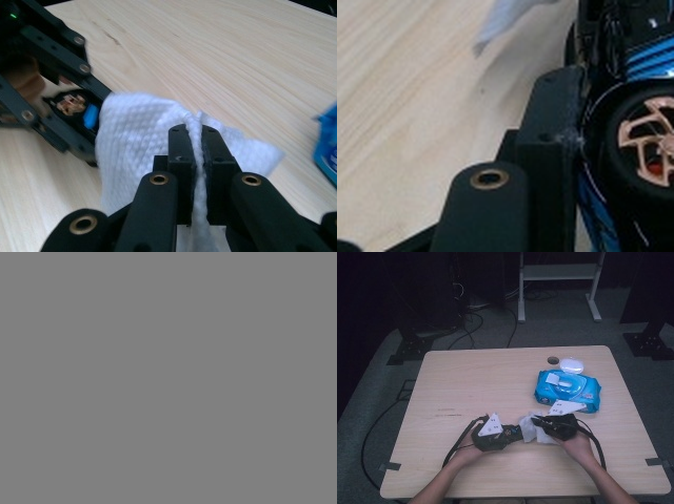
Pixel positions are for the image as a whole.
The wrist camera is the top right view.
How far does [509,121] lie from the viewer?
0.532 feet

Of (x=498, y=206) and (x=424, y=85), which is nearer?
(x=498, y=206)

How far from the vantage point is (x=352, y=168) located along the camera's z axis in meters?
0.17

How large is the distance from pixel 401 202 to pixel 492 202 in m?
0.10

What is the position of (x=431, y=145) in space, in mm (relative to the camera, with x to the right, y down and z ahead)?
(-24, 6, 166)

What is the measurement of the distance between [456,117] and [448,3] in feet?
0.21

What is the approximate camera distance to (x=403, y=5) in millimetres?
215

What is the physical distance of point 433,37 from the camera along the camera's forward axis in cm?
19.7

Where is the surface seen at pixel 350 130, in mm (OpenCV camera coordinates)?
(-54, 1, 179)

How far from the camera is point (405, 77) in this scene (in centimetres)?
18.8

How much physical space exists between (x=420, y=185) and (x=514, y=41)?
65 mm

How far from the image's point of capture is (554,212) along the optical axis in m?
0.08

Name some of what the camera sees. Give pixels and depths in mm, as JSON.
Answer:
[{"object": "black toy car", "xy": [660, 32], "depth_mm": 90}]

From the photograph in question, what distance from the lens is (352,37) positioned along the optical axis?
21.0 centimetres

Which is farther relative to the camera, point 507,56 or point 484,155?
point 507,56

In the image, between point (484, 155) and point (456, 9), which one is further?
point (456, 9)

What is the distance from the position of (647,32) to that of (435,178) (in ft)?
0.30

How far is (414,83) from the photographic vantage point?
185mm
